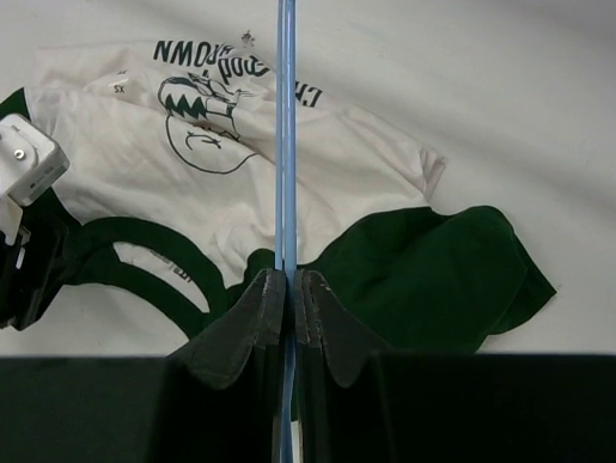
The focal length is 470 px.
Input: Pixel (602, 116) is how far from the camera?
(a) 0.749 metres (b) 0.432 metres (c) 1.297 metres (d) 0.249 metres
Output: b
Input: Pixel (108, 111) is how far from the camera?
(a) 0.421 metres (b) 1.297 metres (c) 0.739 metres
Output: a
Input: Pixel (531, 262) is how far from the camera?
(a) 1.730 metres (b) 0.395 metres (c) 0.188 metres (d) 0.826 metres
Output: b
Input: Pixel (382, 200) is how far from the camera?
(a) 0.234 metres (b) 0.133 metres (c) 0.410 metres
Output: c
